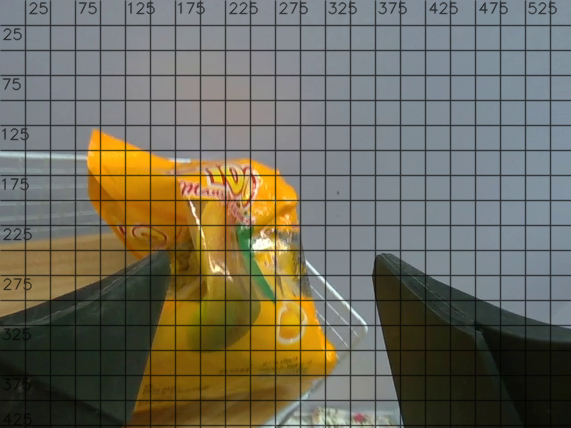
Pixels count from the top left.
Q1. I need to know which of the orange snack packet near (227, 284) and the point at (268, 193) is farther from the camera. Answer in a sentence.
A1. Of the orange snack packet near (227, 284) and the point at (268, 193), the one with the larger depth is the point at (268, 193).

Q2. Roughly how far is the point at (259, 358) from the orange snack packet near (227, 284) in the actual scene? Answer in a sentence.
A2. The estimated distance from the orange snack packet near (227, 284) to the point at (259, 358) is 42 mm.

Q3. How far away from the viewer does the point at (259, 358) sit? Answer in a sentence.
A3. The camera's distance to the point at (259, 358) comes out to 168 mm.

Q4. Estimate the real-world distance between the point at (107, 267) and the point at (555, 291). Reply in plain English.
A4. Straight-line distance, the point at (107, 267) to the point at (555, 291): 756 mm.

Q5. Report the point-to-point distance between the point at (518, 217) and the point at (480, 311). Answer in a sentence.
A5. The distance separating the point at (518, 217) and the point at (480, 311) is roughly 508 mm.

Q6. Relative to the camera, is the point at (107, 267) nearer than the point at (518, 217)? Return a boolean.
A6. True

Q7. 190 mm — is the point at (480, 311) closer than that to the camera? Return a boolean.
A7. True

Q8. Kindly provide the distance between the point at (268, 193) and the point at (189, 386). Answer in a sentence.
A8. The point at (268, 193) and the point at (189, 386) are 121 mm apart.

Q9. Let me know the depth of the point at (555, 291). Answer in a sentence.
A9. From where the picture was taken, the point at (555, 291) is about 651 mm away.

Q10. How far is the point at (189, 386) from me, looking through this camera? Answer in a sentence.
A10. The camera sees the point at (189, 386) at a depth of 162 mm.

